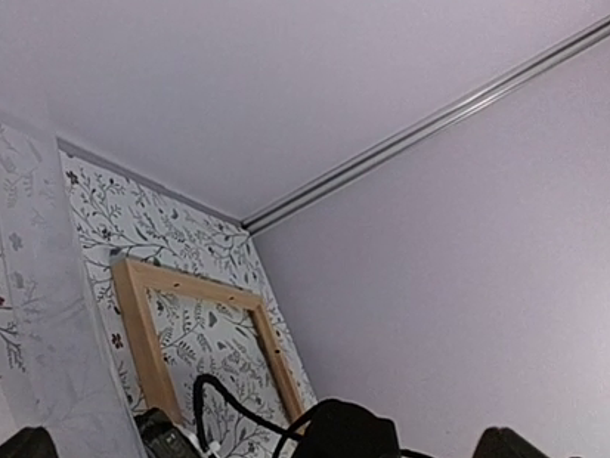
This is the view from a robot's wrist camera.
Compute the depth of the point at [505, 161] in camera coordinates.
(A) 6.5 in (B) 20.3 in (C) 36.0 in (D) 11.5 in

(C) 36.0 in

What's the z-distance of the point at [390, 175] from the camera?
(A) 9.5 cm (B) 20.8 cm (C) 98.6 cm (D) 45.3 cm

(C) 98.6 cm

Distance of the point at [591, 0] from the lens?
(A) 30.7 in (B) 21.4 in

(A) 30.7 in

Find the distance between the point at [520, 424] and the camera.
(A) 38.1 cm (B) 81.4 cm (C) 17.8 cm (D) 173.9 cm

(B) 81.4 cm

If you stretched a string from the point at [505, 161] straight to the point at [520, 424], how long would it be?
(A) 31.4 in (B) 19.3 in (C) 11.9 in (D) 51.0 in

(B) 19.3 in

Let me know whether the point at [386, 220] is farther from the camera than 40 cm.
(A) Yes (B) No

(A) Yes

